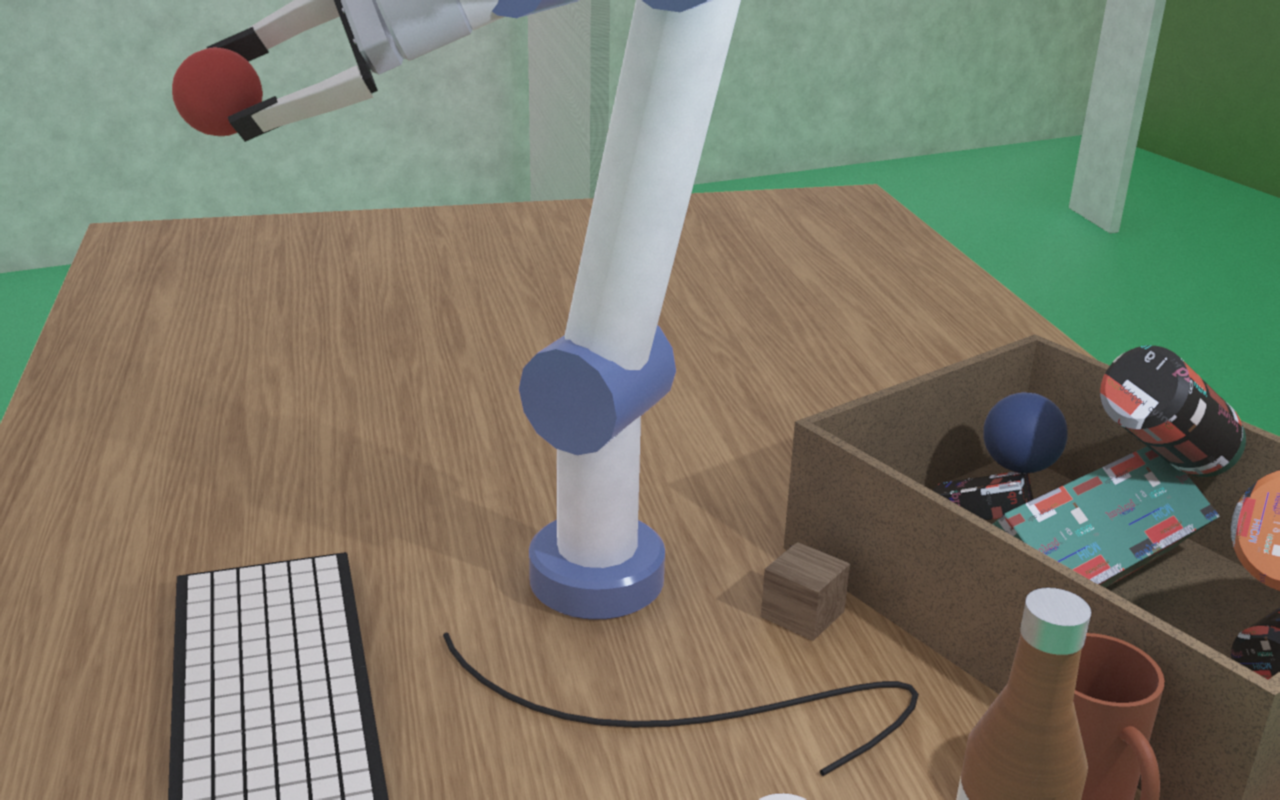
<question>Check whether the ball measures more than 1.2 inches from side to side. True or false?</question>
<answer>true</answer>
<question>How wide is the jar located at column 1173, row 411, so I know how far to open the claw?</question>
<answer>2.4 inches</answer>
